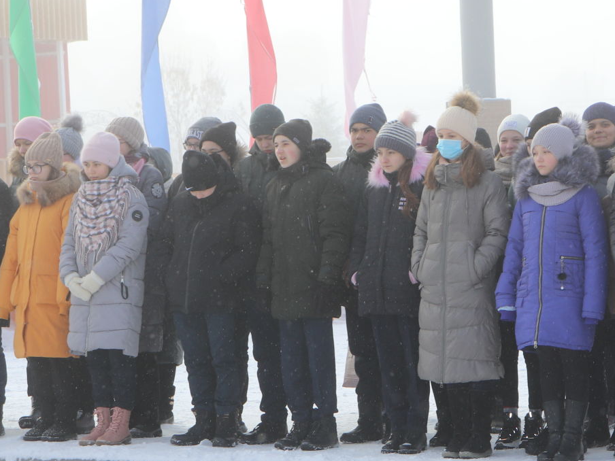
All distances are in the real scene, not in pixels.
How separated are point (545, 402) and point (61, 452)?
108 inches

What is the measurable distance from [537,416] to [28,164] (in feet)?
10.8

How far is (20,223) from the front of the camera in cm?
730

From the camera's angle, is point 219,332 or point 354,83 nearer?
point 219,332

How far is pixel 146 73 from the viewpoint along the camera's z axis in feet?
50.3

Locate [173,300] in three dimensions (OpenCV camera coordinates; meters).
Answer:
(-0.74, 0.39, 6.80)

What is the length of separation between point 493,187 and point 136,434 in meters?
2.72

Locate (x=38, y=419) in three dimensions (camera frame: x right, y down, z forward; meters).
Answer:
(-1.62, 1.14, 7.47)

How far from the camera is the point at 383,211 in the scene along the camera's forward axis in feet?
21.0

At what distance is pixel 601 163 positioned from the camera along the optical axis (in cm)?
623

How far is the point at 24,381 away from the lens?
1010 cm

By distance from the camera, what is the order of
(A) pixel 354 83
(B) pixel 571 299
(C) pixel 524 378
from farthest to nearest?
(A) pixel 354 83 > (C) pixel 524 378 > (B) pixel 571 299

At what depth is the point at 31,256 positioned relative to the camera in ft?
23.6

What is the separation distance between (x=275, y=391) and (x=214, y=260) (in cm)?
85

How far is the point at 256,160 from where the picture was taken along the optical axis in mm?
7248

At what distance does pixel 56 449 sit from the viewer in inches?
275

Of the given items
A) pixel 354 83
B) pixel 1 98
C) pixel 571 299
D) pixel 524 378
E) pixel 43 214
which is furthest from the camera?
pixel 1 98

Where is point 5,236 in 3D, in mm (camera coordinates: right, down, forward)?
(-1821, 35, 7465)

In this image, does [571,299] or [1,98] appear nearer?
[571,299]

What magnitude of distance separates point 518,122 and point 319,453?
237 centimetres

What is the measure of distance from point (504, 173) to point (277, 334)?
1.60 meters

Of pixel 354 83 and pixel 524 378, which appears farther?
pixel 354 83

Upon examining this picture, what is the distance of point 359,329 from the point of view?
22.3 feet
